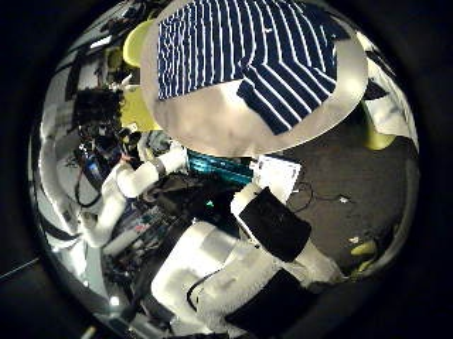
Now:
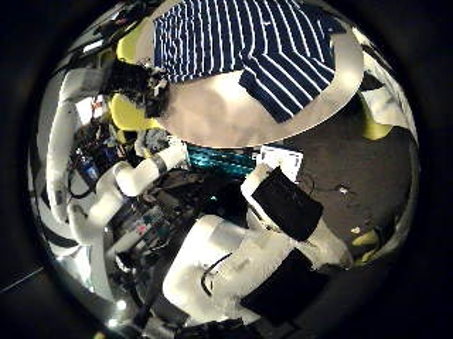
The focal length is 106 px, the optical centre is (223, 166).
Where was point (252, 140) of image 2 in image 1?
[249, 151]
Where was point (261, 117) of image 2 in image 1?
[258, 129]
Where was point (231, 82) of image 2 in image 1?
[230, 92]
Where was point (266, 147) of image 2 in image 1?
[265, 157]
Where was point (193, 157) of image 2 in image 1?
[193, 162]
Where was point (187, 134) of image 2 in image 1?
[187, 141]
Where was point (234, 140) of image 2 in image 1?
[230, 151]
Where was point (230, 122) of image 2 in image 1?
[226, 133]
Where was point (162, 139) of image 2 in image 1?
[164, 141]
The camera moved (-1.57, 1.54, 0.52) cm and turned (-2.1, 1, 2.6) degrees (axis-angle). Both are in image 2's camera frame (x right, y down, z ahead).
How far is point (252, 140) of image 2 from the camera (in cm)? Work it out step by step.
Match in image 1: (249, 151)
Lens distortion: small
Without the rotation = (249, 151) rotated by (2.1, -1, -2.6) degrees = (246, 146)
Disparity in x = 246 - 252 = -6 px, too small to triangulate
Depth ~ 26.8 cm
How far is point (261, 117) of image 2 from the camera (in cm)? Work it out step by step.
Match in image 1: (258, 129)
Lens distortion: small
Without the rotation = (258, 129) rotated by (2.1, -1, -2.6) degrees = (255, 123)
Disparity in x = 255 - 261 = -6 px, too small to triangulate
Depth ~ 23.0 cm
